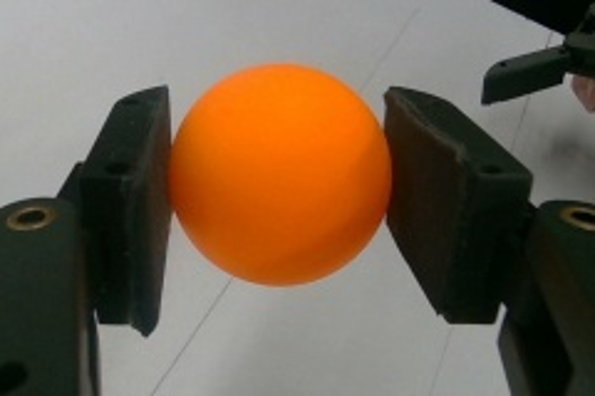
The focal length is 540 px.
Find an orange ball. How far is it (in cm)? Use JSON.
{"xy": [281, 167], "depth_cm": 9.0}
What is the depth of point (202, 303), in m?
0.22
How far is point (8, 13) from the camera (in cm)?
29.0
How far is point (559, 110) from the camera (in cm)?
35.2
